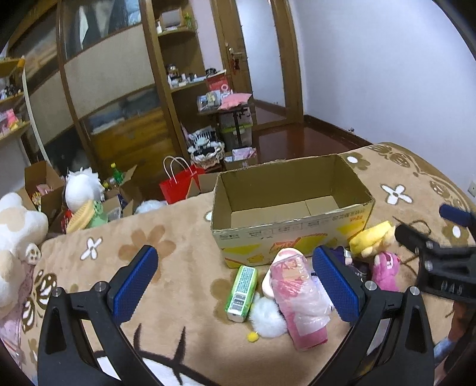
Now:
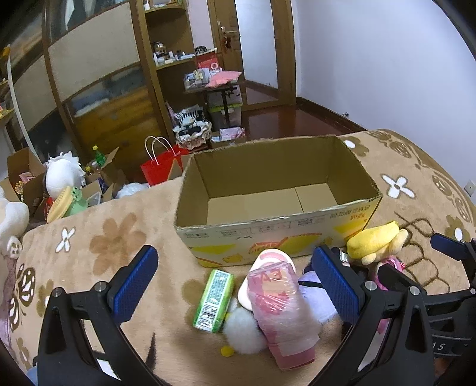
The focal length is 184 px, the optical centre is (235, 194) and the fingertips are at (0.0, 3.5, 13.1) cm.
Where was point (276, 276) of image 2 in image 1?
[293, 265]
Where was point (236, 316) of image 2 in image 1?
[260, 303]
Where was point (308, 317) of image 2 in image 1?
[320, 299]
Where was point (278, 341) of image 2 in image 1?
[296, 322]
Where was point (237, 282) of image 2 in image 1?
[260, 278]
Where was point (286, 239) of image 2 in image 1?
[299, 239]
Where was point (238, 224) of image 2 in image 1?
[262, 226]
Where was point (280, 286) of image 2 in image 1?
[297, 273]
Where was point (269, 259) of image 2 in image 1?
[286, 255]
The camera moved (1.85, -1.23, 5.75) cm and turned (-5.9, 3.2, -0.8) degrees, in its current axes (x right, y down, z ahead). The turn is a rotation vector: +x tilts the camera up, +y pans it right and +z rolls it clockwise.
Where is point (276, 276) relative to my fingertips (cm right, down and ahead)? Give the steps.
In image 1: (293, 265)
Lens distortion: small
With the camera's turn undone = (293, 265) rotated by (5.9, -3.2, 0.8) degrees = (279, 244)
Parallax in y = 244 - 276 = -32 px
Pixels from centre = 244 - 194 = 50 px
Depth = (focal length * move down - pixels from centre * move ahead) / parallax = (184 * (-1.23) - 50 * 5.75) / (-32) = (-226.32 - 287.5) / (-32) = -513.82 / (-32) = 16.1 cm
Right of the camera ~ 3.9 cm
Down from the camera ~ 8.0 cm
Offset = (right, down, depth) - fingertips = (3.9, 8.0, 16.1) - (0.0, 3.5, 13.1) = (3.9, 4.5, 3.0) cm
Between the fingers? no
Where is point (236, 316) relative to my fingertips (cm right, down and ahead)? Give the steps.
In image 1: (260, 303)
Lens distortion: too large to triangulate
Depth by eye ~ 17.2 cm
Right of the camera ~ 0.0 cm
Down from the camera ~ 13.6 cm
Offset = (right, down, depth) - fingertips = (0.0, 13.6, 17.2) - (0.0, 3.5, 13.1) = (0.0, 10.1, 4.1) cm
Between the fingers? no
